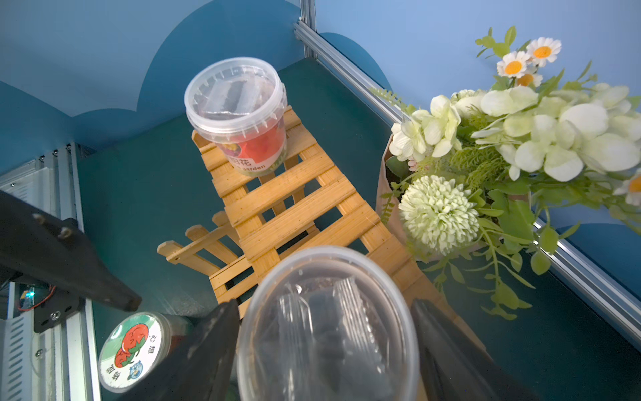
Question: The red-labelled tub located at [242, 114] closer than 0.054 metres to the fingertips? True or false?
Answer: false

